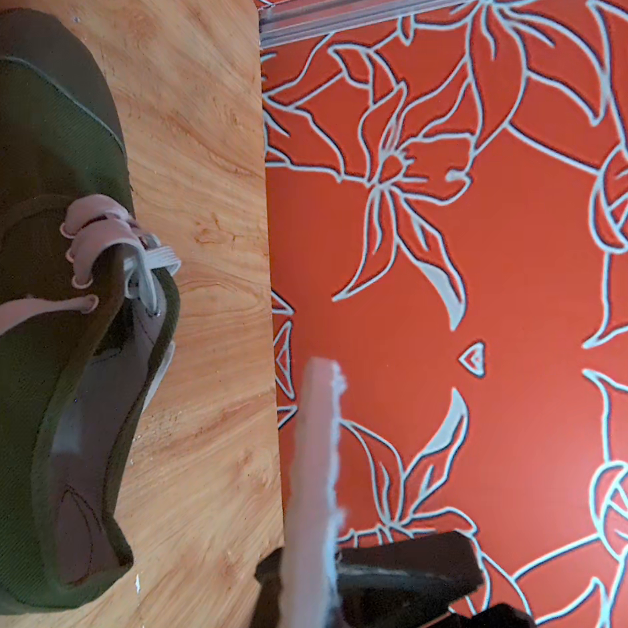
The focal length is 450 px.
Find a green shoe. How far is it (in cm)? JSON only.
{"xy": [31, 550], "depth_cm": 17.0}
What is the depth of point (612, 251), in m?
0.533
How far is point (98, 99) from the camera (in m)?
0.237
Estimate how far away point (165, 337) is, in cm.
21.3
